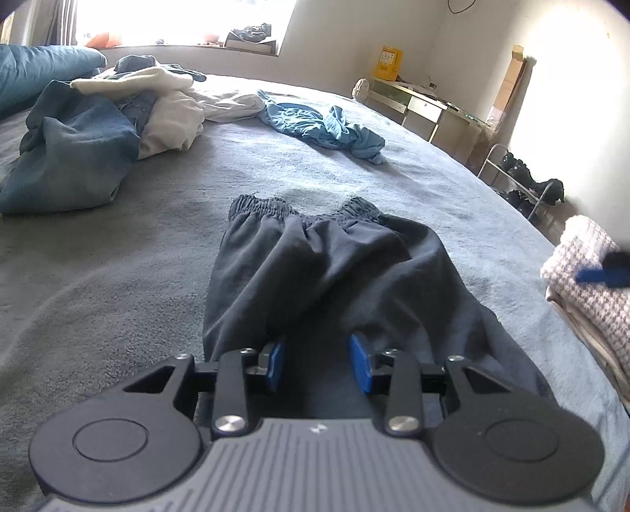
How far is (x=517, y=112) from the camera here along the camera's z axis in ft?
4.298

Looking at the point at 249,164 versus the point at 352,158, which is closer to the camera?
the point at 249,164

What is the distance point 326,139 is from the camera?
51.6cm

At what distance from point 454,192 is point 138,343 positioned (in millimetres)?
587

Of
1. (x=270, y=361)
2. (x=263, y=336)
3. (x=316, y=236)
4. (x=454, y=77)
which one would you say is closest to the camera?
(x=270, y=361)

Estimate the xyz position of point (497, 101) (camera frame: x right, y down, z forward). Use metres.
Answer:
(1.143, -1.067, 1.364)

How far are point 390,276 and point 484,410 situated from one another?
0.119 metres

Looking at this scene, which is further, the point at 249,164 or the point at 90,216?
the point at 249,164

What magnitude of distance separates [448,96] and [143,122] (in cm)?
209.6

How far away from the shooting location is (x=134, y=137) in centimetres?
24.6

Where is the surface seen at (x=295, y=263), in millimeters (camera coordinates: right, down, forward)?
(-11, -3, 157)

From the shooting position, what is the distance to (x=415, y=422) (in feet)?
0.202

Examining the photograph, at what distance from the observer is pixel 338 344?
6.09 inches

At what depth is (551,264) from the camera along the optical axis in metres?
0.320

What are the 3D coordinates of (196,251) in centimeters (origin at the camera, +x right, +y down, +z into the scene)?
(-9.7, -1.5, 22.0)

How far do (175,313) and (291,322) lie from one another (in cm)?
8.1

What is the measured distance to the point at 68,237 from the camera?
19.0 centimetres

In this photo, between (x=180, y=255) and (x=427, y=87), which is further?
(x=427, y=87)

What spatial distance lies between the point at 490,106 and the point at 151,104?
6.378 feet

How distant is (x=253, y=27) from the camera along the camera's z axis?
5.120 feet

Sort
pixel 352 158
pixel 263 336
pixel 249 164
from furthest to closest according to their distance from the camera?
pixel 352 158, pixel 249 164, pixel 263 336

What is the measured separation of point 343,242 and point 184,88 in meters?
0.446

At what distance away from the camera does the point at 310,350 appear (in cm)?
15.3
